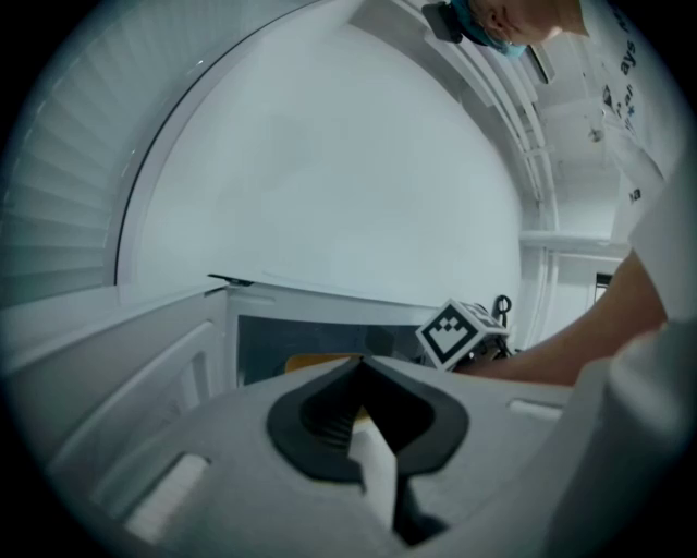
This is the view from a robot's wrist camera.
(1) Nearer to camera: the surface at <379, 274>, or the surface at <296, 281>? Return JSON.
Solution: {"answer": "surface at <296, 281>"}
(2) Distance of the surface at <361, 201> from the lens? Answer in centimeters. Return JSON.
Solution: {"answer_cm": 58.2}
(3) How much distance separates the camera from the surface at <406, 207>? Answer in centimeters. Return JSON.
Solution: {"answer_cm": 68.7}
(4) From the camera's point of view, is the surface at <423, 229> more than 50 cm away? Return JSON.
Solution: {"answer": true}
